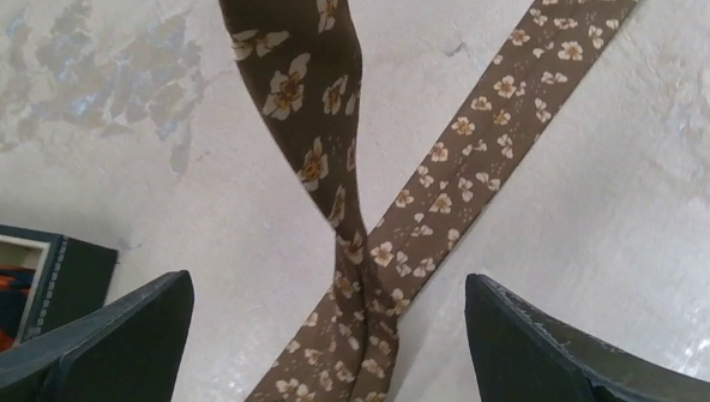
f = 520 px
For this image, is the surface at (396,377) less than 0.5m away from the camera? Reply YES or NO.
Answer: YES
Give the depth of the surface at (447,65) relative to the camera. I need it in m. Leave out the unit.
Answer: 0.299
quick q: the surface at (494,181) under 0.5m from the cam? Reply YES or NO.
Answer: YES
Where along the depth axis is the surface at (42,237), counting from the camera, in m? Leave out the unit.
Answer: 0.269
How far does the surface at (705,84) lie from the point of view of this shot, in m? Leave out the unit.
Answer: 0.265
